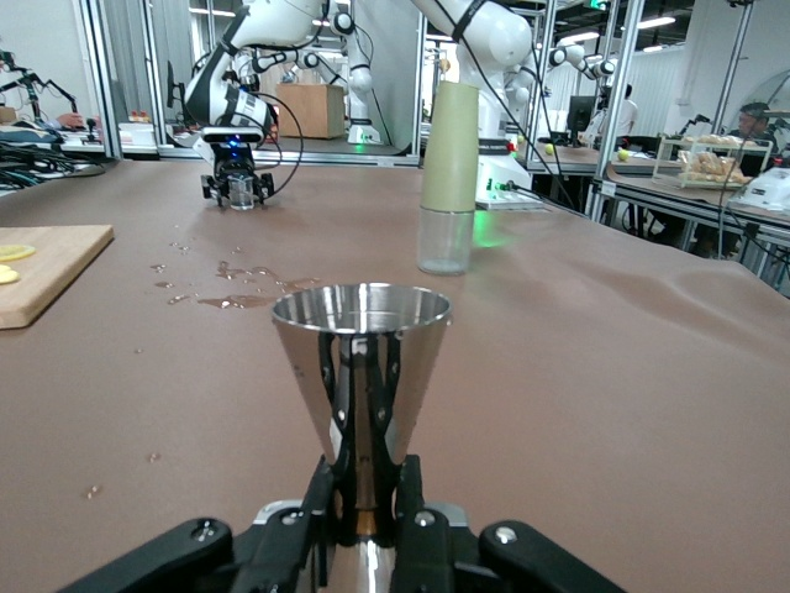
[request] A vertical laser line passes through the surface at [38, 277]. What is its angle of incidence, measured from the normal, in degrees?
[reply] 2
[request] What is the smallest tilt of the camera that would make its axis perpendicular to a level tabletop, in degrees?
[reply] 69
